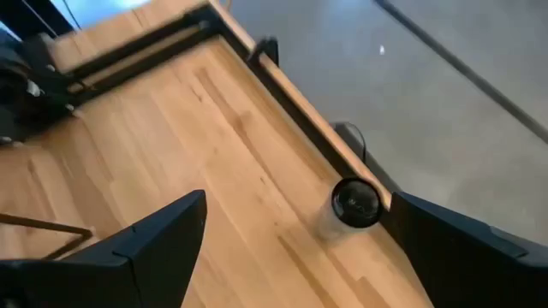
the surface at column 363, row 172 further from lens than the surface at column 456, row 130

no

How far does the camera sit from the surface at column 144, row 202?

about 442 mm

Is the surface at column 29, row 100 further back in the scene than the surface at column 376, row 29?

no

